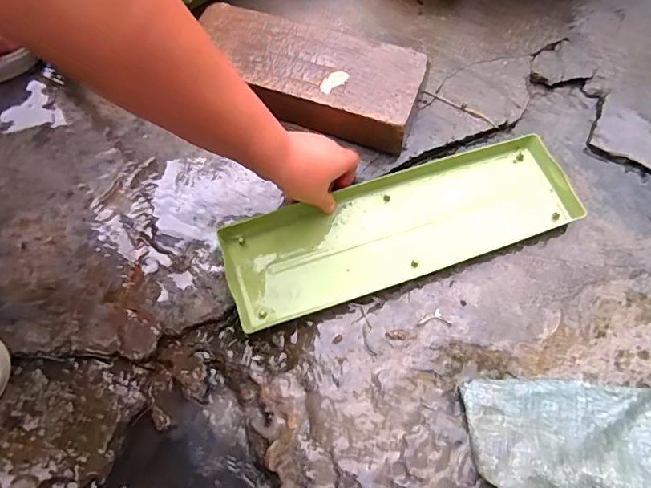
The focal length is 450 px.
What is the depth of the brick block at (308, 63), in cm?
56.9
